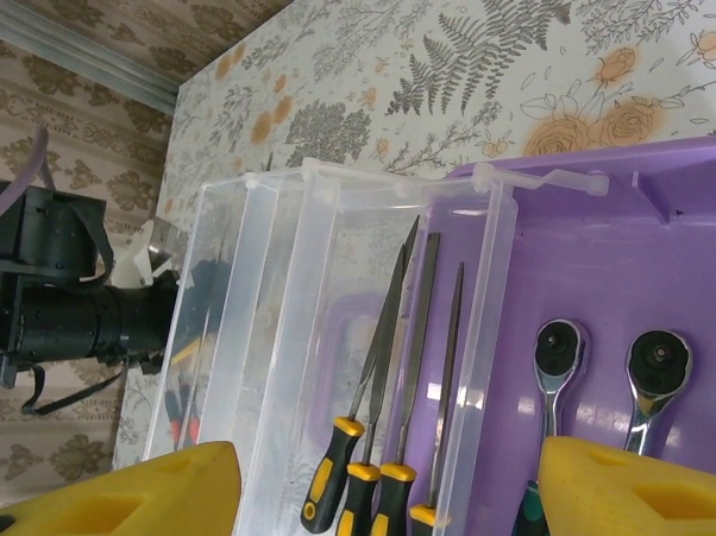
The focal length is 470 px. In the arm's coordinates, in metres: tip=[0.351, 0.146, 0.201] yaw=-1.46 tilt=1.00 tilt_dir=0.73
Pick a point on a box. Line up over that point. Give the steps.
Box: at (619, 238)
Where the gripper would land: (636, 441)
Error right in the picture ≈ 0.007 m, after correcting for the viewing angle (in raw pixels, the point is left of the landing spot)
Error up in the picture ≈ 0.103 m
Picture right, in the arm's axes = (cos(yaw), sin(yaw)) = (cos(-1.46), sin(-1.46)) = (0.111, -0.994)
Picture up, in the arm's axes = (-sin(yaw), cos(yaw)) = (0.994, 0.111)
Move = error right × picture right + error up × picture up = 0.007 × (0.111, -0.994) + 0.103 × (0.994, 0.111) = (0.103, 0.004) m
Target = tip + move = (0.351, 0.146) + (0.103, 0.004) = (0.454, 0.150) m
Length of the move = √(0.103² + 0.004²) = 0.103 m
Lined up to begin with (within 0.02 m)? 0.103 ≥ 0.02, so no
